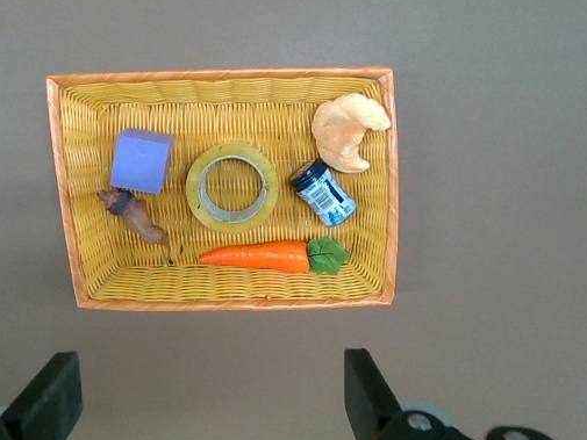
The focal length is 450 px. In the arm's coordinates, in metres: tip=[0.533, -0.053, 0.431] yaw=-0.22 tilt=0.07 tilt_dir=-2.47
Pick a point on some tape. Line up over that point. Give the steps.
Tape: at (231, 187)
Where the gripper would land: (246, 183)
Error right in the image: about -0.019 m
Error up in the image: about -0.005 m
Image right, in the arm's axes = (cos(yaw), sin(yaw)) = (cos(-0.22), sin(-0.22)) = (0.976, -0.218)
Image up, in the arm's axes = (-sin(yaw), cos(yaw)) = (0.218, 0.976)
Move = error right * image right + error up * image up = -0.019 * (0.976, -0.218) + (-0.005) * (0.218, 0.976) = (-0.020, -0.001) m
Goal = tip + move = (0.533, -0.053) + (-0.020, -0.001) = (0.513, -0.054) m
Length of the move = sqrt((-0.020)^2 + (-0.001)^2) = 0.02002 m
Lined up before the move (within 0.02 m)? 0.02002 >= 0.02, so no
